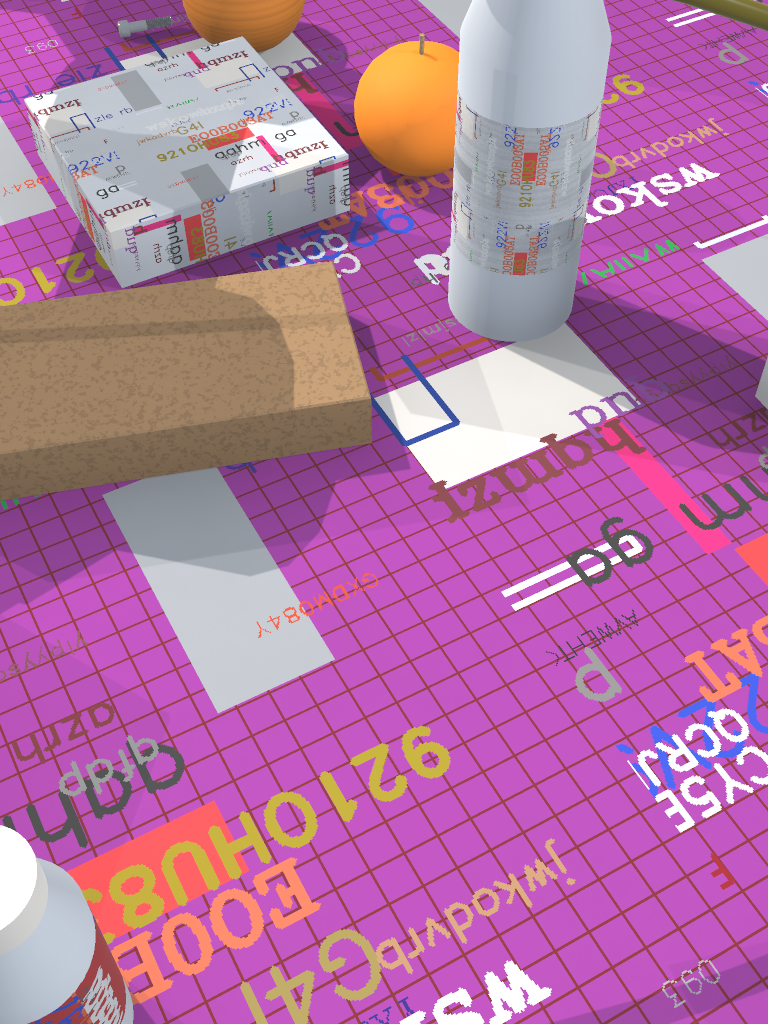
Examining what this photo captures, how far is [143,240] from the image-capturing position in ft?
1.967

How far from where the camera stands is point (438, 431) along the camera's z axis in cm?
55.4

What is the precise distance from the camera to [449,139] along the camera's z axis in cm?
63.2

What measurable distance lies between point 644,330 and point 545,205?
0.310 feet

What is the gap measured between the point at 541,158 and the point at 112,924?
1.090 feet

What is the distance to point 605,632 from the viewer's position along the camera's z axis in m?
0.487

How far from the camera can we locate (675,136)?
692 mm

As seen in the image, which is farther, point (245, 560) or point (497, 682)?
point (245, 560)

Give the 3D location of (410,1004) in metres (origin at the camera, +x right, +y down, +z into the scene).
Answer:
(0.008, 0.155, 0.398)

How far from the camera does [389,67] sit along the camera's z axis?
62.8 centimetres

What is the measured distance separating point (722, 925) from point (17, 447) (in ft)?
1.049

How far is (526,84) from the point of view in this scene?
0.486 meters

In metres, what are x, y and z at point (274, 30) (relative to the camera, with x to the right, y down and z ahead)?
(-0.062, -0.273, 0.717)

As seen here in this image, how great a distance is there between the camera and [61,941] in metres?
0.325

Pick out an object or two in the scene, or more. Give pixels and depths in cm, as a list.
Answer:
- bolt (142,25): 75.5 cm

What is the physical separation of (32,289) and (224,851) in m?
0.312

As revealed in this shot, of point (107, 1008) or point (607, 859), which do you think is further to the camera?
point (607, 859)

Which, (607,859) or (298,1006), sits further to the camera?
(607,859)
